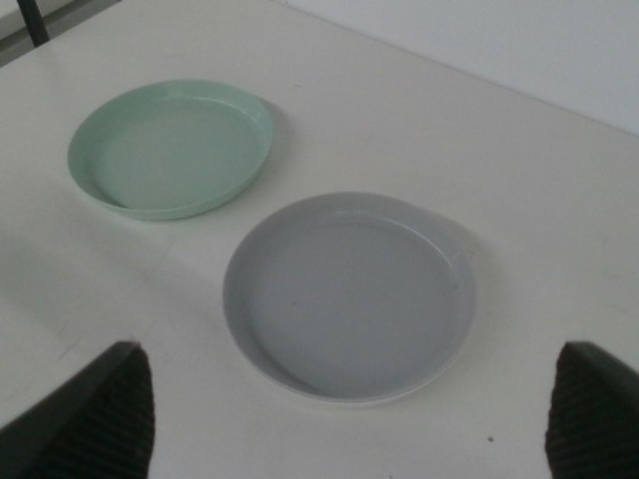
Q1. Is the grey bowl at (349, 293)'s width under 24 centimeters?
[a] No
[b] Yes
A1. b

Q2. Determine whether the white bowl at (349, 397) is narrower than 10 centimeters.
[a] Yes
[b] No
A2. b

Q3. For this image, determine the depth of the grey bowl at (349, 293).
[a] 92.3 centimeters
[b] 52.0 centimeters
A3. b

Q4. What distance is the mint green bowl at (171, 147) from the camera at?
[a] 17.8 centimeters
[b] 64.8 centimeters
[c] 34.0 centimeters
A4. b

